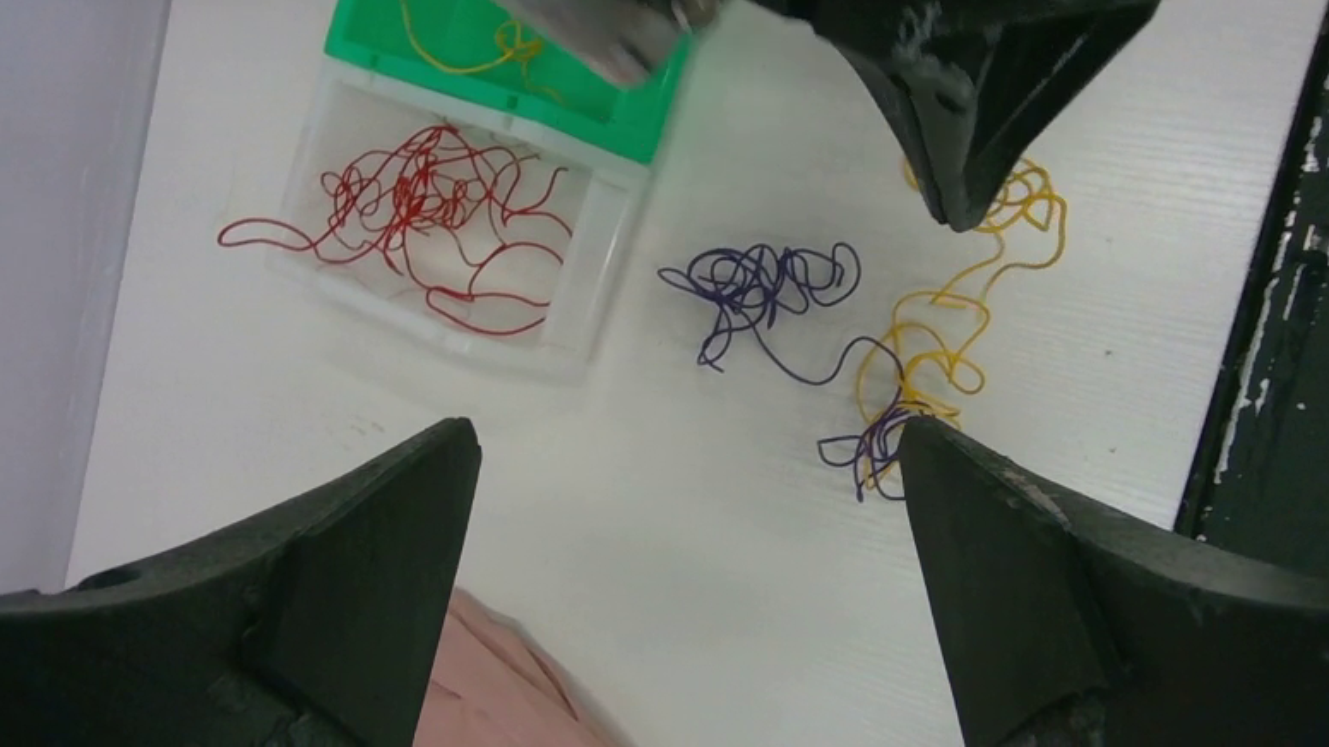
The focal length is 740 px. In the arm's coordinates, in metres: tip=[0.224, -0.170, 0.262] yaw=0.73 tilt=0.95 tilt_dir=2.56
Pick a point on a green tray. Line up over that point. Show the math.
Green tray: pixel (374, 40)
Going straight down, the gripper lands at: (855, 384)
Offset right in the image ≈ -0.250 m
Offset up in the image ≈ 0.190 m
Image right, in the arm's axes = (cos(yaw), sin(yaw)) = (cos(0.73), sin(0.73)) = (0.745, 0.667)
Image up, in the arm's axes = (-sin(yaw), cos(yaw)) = (-0.667, 0.745)
Move = offset right · image right + offset up · image up = -0.250 · (0.745, 0.667) + 0.190 · (-0.667, 0.745) = (-0.313, -0.025) m
New position = tip + move = (0.224, -0.170) + (-0.313, -0.025) = (-0.089, -0.195) m
Distance to move = √((-0.313)² + (-0.025)²) = 0.314 m
Lined up to begin with (within 0.02 m)? 0.314 ≥ 0.02, so no
